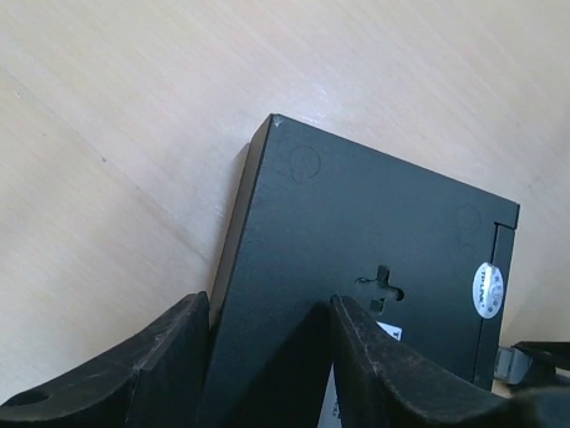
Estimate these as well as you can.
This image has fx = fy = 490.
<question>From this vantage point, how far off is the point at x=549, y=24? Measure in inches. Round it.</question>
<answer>About 9 in.</answer>
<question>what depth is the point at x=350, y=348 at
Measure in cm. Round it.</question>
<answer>About 11 cm.</answer>
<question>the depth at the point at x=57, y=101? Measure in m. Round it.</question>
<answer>About 0.16 m.</answer>
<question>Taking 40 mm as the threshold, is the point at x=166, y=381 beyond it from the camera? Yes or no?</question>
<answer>Yes.</answer>
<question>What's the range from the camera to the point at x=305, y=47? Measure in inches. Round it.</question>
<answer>About 8 in.</answer>
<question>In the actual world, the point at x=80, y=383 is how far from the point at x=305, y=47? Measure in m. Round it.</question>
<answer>About 0.15 m.</answer>
